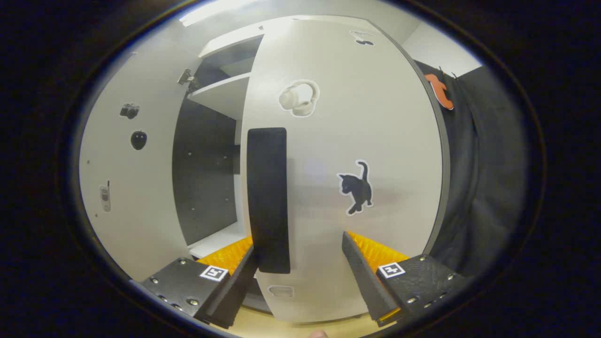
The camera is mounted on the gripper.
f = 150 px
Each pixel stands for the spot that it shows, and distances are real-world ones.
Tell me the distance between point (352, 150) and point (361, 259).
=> 0.115 meters
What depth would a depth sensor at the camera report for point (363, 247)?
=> 0.107 meters
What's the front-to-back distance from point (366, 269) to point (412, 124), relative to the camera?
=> 0.065 meters
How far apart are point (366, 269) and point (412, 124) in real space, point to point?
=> 0.182 meters
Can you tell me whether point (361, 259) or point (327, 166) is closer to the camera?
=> Point (361, 259)
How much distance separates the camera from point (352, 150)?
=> 0.146 meters
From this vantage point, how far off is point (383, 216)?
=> 0.142 meters
